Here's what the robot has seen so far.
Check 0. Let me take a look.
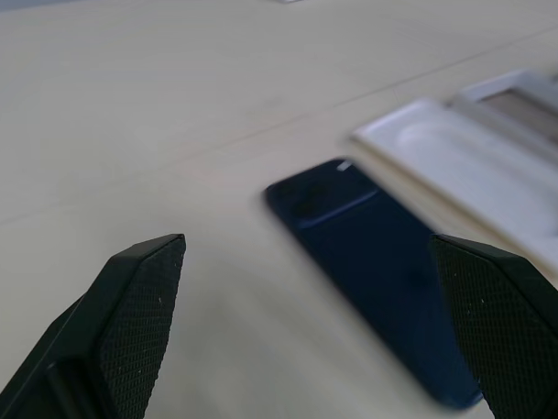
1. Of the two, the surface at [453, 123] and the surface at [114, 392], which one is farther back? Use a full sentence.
Comparing the surface at [453, 123] with the surface at [114, 392], the object at greater depth is the surface at [453, 123].
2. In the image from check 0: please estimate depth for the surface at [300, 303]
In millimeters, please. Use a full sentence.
The surface at [300, 303] is at a depth of 174 millimeters.
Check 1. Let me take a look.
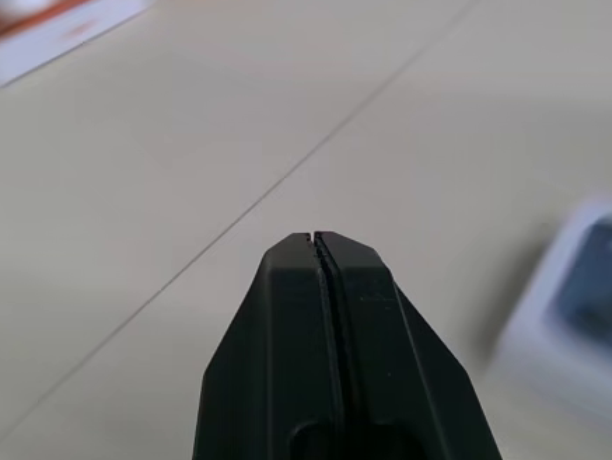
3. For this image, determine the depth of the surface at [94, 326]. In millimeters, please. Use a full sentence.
From the lens, the surface at [94, 326] is about 223 millimeters away.
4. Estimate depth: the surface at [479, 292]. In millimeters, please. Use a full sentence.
As far as I can tell, the surface at [479, 292] is 229 millimeters from the camera.
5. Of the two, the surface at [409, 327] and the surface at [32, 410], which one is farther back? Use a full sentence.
Of the two, the surface at [409, 327] and the surface at [32, 410], the farther is the surface at [32, 410].
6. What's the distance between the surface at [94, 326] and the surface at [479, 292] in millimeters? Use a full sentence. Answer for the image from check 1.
In the real scene, the surface at [94, 326] and the surface at [479, 292] are separated by 157 millimeters, point to point.
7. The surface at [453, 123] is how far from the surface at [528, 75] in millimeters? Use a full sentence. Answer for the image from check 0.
distance from the surface at [528, 75] to the surface at [453, 123] is roughly 121 millimeters
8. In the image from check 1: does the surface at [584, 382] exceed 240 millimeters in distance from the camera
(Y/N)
N
